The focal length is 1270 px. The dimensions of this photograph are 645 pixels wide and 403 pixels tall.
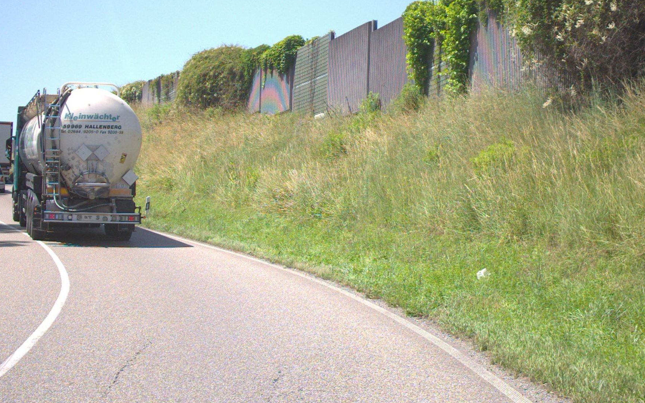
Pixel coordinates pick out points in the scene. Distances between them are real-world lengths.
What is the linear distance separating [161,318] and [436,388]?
5285mm

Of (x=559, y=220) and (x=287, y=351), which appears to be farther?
(x=559, y=220)

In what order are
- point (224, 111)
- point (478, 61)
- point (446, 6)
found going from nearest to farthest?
point (478, 61), point (446, 6), point (224, 111)

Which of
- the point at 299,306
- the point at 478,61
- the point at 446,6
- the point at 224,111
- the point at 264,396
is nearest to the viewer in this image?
the point at 264,396

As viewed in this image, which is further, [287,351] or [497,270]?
[497,270]

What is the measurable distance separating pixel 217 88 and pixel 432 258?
44.6m

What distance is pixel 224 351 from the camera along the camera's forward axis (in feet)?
36.9

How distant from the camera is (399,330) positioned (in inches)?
511

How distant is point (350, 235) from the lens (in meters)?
27.9

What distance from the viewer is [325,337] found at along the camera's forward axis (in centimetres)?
1228

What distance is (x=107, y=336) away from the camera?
1236cm

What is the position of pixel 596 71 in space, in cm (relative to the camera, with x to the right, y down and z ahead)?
(526, -248, 2436)

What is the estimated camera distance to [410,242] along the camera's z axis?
23.7 meters

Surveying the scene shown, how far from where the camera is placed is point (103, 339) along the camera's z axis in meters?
12.1

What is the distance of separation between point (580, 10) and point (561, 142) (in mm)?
2322

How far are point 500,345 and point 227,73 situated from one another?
179 ft

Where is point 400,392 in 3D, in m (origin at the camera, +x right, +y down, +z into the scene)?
(0.57, 1.37, 9.16)

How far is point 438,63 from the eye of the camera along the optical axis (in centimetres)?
4077

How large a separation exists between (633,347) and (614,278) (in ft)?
13.5

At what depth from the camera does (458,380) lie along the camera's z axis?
387 inches

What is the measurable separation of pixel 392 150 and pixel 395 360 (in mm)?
21626

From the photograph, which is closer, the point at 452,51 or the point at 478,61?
the point at 478,61

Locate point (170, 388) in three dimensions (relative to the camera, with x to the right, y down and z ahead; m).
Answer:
(-1.11, 1.34, 9.16)
